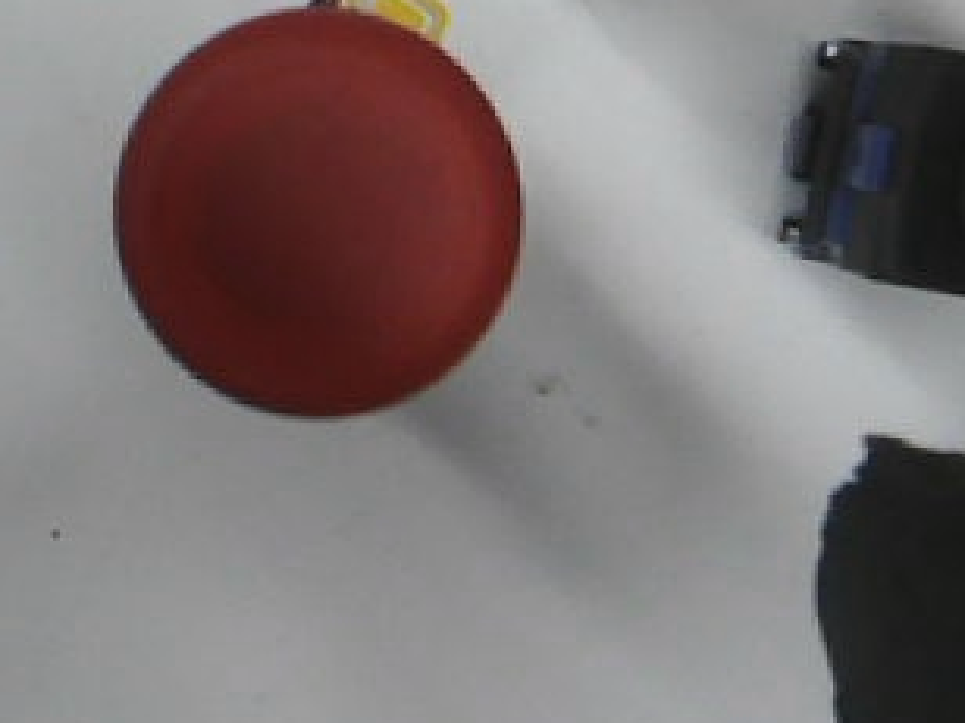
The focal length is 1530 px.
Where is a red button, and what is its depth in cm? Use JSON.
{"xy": [314, 179], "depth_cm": 14.0}
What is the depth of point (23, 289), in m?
0.216
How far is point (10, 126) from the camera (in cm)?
21.4
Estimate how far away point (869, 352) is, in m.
0.219
